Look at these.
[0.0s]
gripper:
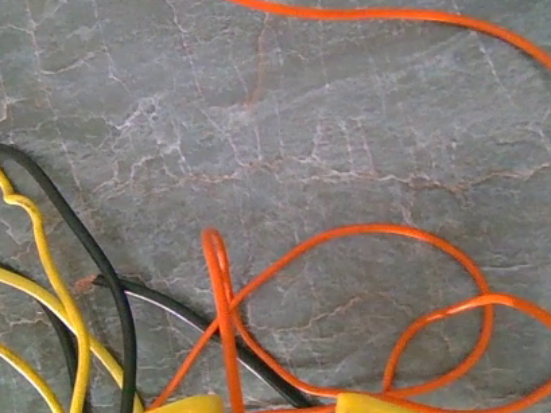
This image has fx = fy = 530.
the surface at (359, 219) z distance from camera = 124 mm
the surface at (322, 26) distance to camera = 126 mm
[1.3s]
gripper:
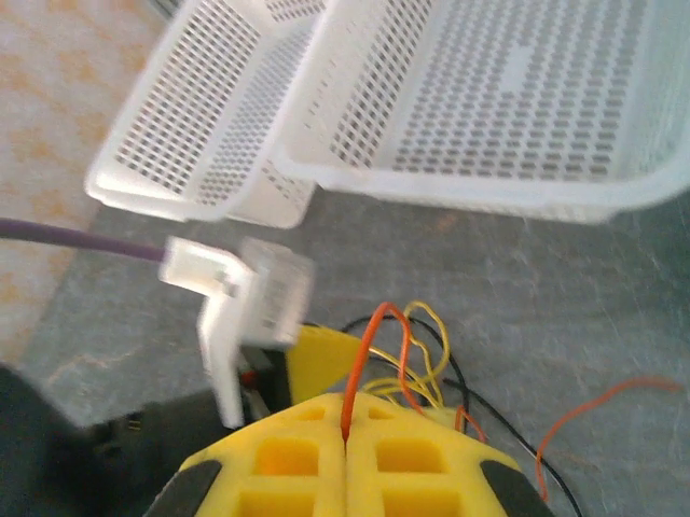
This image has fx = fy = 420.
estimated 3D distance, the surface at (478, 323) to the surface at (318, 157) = 176 mm
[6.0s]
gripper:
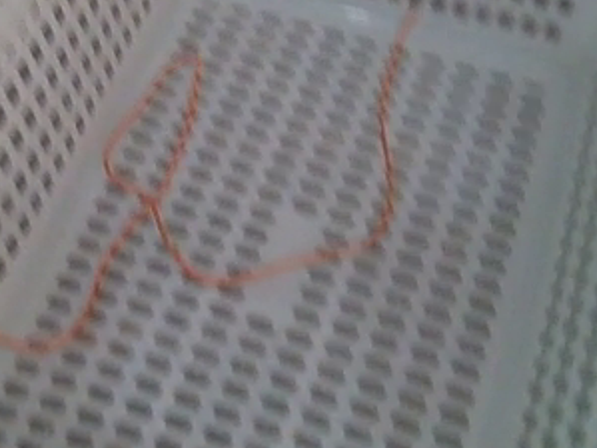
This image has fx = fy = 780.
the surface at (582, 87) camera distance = 362 mm
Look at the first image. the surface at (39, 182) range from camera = 150 mm
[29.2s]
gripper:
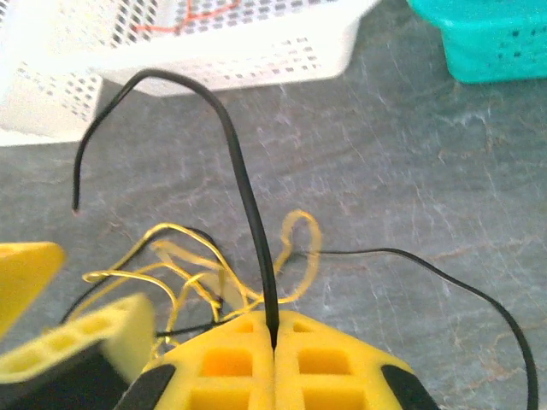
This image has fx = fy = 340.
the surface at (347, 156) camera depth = 256 mm
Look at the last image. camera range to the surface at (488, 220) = 215 mm
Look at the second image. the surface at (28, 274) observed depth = 636 mm
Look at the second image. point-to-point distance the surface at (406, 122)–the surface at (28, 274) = 614 mm
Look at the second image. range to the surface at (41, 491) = 104 mm
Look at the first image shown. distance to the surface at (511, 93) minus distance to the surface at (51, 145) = -38 mm
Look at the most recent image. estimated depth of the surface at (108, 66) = 209 mm
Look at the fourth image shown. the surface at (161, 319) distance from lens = 273 mm
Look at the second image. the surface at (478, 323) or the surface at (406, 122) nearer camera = the surface at (478, 323)
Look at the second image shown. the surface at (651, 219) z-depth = 272 mm
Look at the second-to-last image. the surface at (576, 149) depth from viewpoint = 343 mm
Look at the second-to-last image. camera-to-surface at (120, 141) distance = 343 mm
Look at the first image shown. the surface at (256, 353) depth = 132 mm
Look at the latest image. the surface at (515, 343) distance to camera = 195 mm
